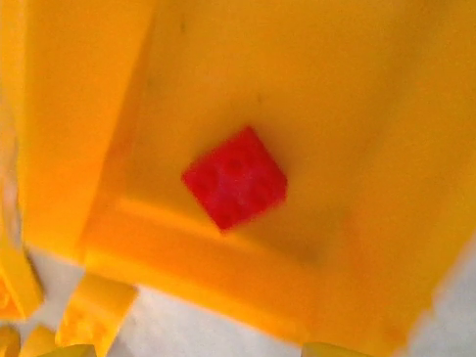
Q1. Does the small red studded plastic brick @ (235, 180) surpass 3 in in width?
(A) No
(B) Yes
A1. A

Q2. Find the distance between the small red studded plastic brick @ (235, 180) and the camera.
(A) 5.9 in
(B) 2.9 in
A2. A

